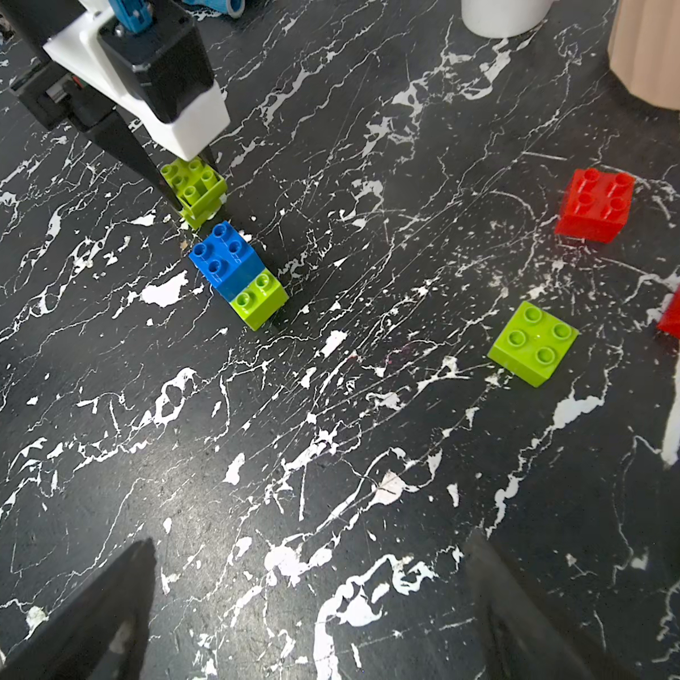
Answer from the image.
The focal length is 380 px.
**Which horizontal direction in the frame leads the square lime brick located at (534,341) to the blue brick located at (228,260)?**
left

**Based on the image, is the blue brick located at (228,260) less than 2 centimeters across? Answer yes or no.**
no

